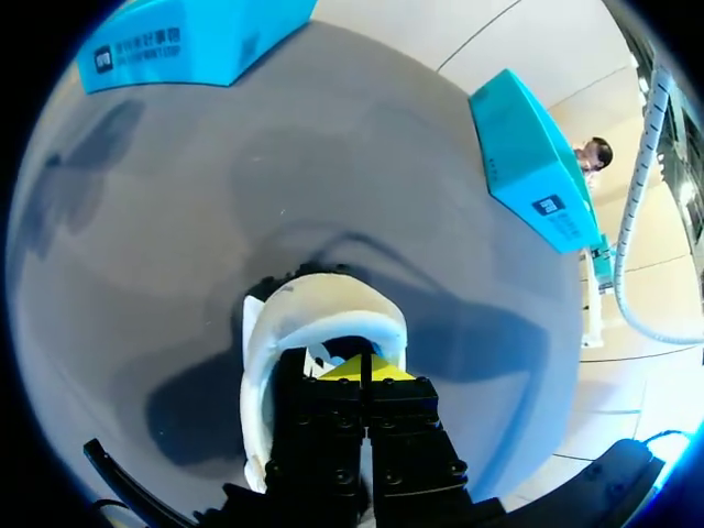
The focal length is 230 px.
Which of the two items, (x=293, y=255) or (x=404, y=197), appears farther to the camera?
(x=404, y=197)

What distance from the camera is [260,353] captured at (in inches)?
3.17

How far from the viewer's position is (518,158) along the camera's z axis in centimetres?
27.6

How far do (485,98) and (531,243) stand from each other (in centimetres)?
32.7

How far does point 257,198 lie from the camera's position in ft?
0.577

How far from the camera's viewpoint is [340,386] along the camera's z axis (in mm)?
76

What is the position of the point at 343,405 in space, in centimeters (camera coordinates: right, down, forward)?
(-0.8, 4.5, 6.8)

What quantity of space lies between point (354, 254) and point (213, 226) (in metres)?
0.126

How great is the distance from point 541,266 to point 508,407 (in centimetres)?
29.0

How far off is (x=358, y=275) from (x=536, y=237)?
0.424 meters

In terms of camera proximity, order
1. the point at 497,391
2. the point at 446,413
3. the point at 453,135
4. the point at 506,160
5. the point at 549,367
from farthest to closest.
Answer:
1. the point at 549,367
2. the point at 453,135
3. the point at 506,160
4. the point at 497,391
5. the point at 446,413

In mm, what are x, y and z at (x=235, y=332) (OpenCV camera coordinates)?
(-100, 47, 152)

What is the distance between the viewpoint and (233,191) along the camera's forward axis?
0.548ft

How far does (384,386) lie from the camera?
0.250 feet

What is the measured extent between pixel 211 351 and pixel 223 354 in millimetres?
10

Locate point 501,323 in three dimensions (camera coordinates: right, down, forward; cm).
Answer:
(19.3, 7.7, 28.9)

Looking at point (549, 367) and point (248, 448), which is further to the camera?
point (549, 367)

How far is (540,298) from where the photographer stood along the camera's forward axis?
0.365 metres

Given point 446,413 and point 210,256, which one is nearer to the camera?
point 210,256

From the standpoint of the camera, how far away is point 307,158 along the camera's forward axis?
7.95 inches

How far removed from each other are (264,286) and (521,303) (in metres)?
0.377

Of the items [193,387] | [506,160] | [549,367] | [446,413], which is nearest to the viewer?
[193,387]

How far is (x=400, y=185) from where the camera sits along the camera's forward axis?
24.6 centimetres
